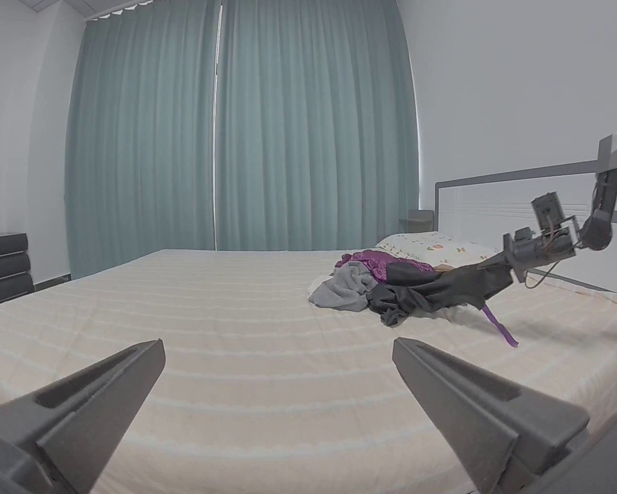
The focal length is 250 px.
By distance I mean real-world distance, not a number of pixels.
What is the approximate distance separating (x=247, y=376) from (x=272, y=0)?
2747mm

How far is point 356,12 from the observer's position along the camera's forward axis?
66.79 inches

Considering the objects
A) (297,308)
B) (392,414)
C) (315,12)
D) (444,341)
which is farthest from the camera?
(315,12)

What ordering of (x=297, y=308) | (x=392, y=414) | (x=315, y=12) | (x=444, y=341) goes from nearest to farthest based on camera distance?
(x=392, y=414), (x=444, y=341), (x=297, y=308), (x=315, y=12)

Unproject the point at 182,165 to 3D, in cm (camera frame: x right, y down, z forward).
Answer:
(-103.2, -66.6, 182.5)

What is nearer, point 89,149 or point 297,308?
point 297,308

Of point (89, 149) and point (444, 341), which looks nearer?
point (444, 341)

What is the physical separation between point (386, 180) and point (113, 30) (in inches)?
123.69

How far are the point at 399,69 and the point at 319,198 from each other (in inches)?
53.77

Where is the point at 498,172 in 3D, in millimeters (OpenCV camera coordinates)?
(1000, -360, 1105)

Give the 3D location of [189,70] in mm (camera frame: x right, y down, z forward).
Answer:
(-1003, -1519, 1682)

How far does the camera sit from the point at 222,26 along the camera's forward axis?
163.0 centimetres

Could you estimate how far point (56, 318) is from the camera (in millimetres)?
470

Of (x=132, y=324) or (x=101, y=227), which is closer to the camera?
(x=132, y=324)

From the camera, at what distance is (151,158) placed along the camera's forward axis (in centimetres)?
178.7

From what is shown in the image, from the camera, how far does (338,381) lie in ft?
1.363

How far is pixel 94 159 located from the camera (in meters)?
1.733

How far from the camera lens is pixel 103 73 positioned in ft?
5.210

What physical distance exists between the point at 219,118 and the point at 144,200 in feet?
3.149

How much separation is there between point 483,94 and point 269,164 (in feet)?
5.049

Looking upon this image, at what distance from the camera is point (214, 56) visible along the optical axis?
1.678 m

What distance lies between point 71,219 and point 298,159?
230.7 cm

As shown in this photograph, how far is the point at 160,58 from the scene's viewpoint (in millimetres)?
1631
